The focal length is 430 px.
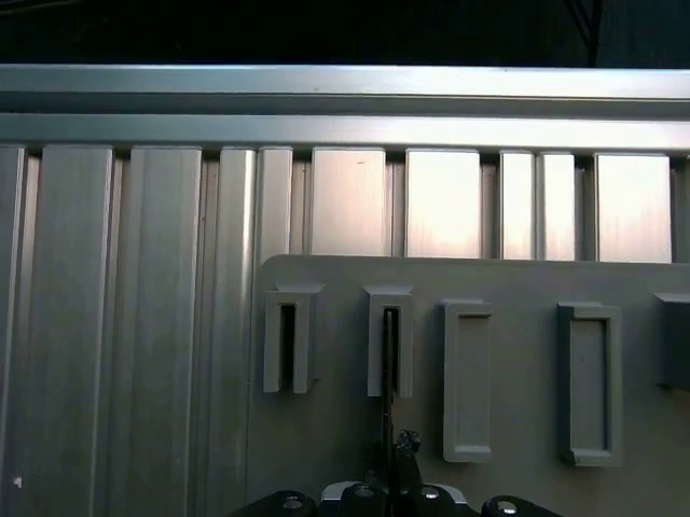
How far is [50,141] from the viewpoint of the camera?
0.597 ft

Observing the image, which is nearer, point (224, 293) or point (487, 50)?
point (224, 293)

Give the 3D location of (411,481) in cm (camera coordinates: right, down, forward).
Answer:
(1.9, 6.1, 12.0)

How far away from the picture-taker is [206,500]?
174 millimetres

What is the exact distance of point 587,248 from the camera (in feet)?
0.587

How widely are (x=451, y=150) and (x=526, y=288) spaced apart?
2.55 inches

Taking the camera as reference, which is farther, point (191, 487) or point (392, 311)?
point (191, 487)

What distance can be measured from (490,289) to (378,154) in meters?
0.072

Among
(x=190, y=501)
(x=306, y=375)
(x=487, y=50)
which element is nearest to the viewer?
(x=306, y=375)

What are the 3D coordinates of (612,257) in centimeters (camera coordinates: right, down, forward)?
(11.2, -0.3, 17.5)

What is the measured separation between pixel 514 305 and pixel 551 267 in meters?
0.021

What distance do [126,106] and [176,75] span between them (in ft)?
0.084

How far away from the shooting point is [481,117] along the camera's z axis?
18.1 cm

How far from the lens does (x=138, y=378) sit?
0.177 m

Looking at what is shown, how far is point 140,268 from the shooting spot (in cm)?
17.9

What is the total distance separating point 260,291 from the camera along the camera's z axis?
17.4cm

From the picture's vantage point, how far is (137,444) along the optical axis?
0.176 m
